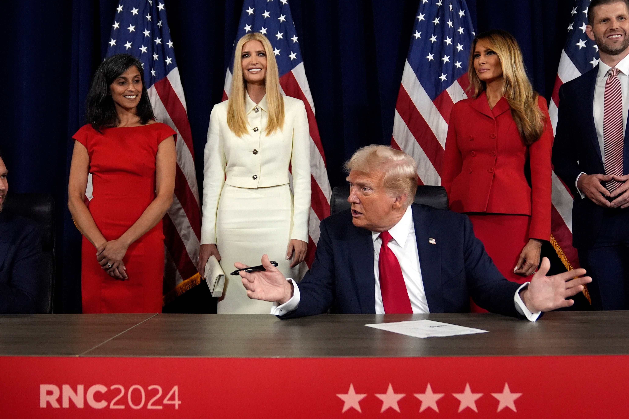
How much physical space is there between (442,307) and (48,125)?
114 inches

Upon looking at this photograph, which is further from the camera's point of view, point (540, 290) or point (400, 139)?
point (400, 139)

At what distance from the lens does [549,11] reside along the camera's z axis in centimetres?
403

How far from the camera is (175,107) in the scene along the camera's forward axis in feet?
12.3

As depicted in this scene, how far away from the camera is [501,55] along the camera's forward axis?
2852 mm

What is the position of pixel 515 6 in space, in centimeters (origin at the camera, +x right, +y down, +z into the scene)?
(118, -119, 389)

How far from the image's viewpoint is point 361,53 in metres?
3.97

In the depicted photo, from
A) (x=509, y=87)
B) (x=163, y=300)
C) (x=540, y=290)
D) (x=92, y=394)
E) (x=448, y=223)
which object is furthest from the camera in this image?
(x=163, y=300)

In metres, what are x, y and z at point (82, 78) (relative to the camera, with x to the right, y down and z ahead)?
(-1.35, -0.77, 3.78)

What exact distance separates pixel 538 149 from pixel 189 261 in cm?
189

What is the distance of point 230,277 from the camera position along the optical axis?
9.90ft

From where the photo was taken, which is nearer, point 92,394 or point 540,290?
point 92,394

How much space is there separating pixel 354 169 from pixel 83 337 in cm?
101

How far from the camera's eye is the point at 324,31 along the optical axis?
158 inches

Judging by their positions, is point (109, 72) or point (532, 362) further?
point (109, 72)

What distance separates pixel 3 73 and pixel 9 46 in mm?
170

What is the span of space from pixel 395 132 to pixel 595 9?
3.97ft

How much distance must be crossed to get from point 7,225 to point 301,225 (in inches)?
48.4

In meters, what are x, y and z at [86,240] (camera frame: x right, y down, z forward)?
(-1.11, 0.15, 3.17)

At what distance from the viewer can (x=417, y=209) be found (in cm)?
217

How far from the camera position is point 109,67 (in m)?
3.13

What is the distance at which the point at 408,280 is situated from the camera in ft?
6.85

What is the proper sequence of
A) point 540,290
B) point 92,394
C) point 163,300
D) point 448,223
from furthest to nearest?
1. point 163,300
2. point 448,223
3. point 540,290
4. point 92,394
